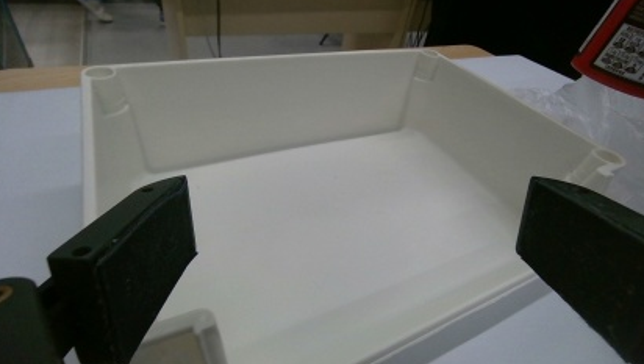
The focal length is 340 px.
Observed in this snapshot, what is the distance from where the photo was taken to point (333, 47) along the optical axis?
2.563 m

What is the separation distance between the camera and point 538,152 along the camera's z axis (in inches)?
10.03

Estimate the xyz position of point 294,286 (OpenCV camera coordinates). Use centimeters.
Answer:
(-1.7, 6.4, 20.8)

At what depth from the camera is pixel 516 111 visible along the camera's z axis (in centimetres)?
26.5

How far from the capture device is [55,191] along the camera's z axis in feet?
0.792

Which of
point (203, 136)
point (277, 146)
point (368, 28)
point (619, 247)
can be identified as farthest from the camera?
point (368, 28)

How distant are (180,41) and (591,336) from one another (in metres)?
1.629

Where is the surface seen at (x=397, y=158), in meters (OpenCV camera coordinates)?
(0.072, -0.022, 0.322)

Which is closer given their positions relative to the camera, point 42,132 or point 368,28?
point 42,132

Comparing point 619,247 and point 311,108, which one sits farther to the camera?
point 311,108

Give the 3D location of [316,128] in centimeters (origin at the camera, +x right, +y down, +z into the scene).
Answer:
(-0.5, -4.9, 31.6)

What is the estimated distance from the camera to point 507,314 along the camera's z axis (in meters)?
0.210

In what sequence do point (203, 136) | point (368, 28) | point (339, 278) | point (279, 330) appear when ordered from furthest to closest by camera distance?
point (368, 28) > point (203, 136) > point (339, 278) > point (279, 330)

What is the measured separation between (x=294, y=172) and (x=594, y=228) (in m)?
0.233

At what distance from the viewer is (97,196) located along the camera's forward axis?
13.8cm

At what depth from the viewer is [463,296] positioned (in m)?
0.217

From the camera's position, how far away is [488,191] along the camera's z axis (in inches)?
11.69

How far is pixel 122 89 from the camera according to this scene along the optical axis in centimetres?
22.5

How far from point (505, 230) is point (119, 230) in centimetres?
27.3

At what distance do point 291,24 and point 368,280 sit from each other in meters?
1.613

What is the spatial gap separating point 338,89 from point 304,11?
1478 millimetres

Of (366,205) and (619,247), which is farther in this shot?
(366,205)

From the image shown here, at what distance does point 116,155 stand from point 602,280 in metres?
0.244
